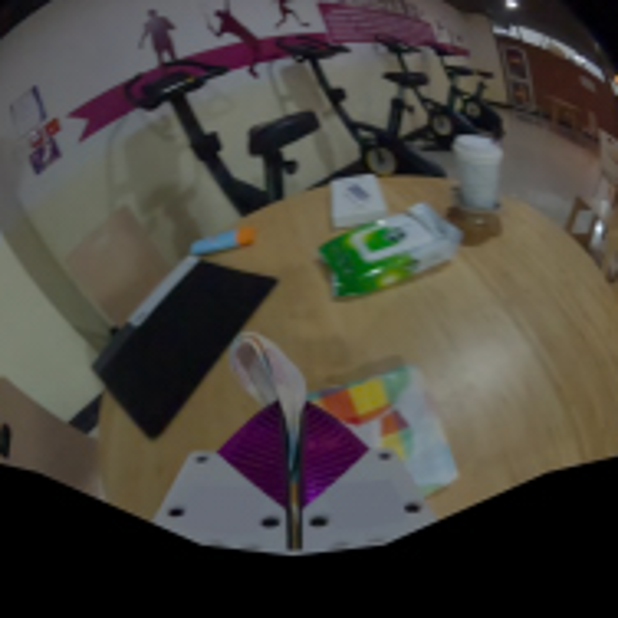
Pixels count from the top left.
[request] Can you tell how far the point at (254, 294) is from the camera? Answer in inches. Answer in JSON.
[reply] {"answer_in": 18.3}
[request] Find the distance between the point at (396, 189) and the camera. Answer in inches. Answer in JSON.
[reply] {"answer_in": 23.7}
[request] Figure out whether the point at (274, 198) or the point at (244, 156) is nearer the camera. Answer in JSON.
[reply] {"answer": "point at (274, 198)"}
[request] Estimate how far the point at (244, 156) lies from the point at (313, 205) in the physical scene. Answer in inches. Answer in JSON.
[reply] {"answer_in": 61.4}
